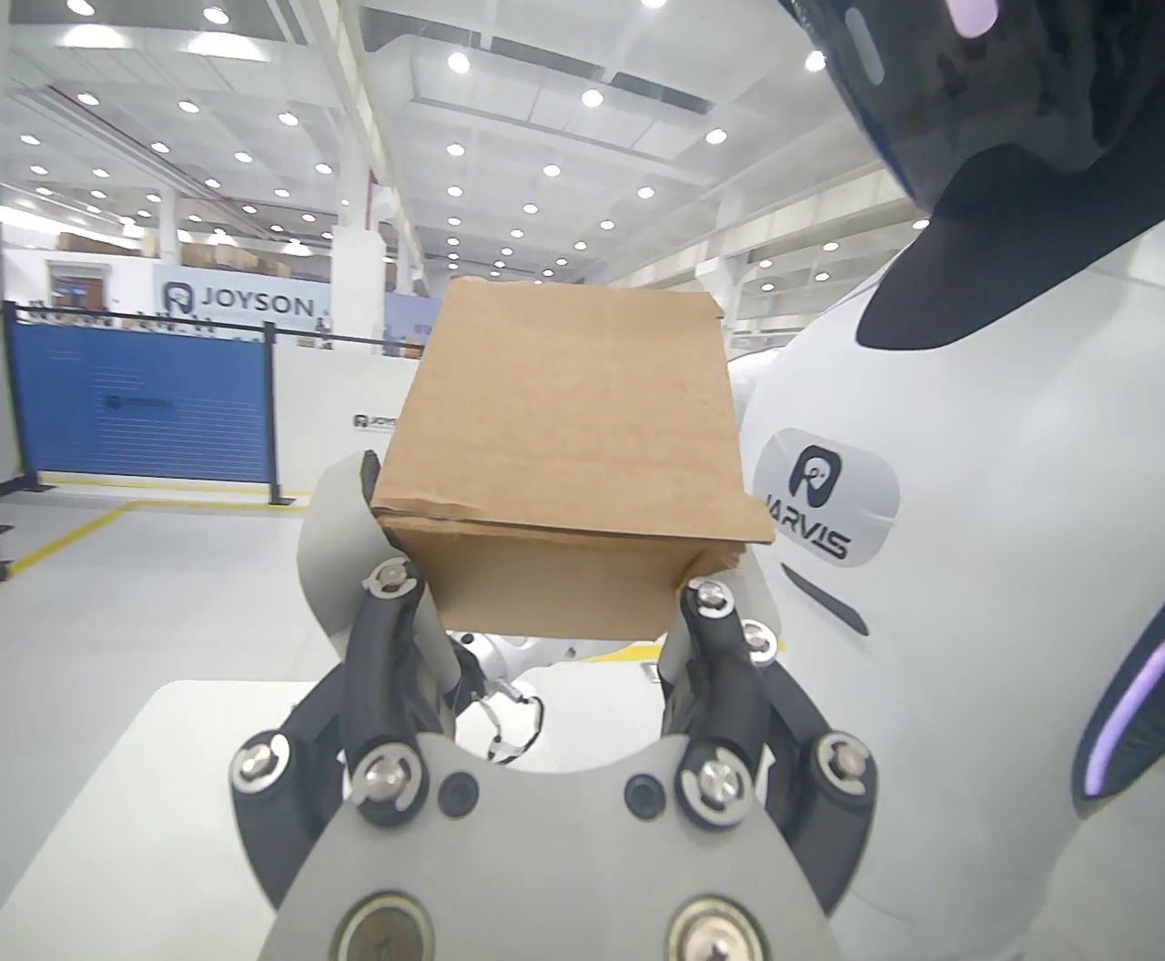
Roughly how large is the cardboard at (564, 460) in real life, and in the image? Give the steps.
Real span ≈ 7.8 cm
Opposite edges: (388, 450), (741, 472)
Apparent span = sqrt((741 - 388)^2 + (472 - 450)^2) = 354 px
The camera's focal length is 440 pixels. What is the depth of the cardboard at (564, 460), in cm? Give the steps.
Depth = focal length * real span / apparent span = 440 * 7.8 / 354 = 9.7 cm
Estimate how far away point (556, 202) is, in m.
5.628
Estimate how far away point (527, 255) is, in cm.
674.2
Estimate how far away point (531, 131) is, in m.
4.195
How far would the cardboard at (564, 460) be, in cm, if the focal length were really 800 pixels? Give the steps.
Depth = focal length * real span / apparent span = 800 * 7.8 / 354 = 17.6 cm
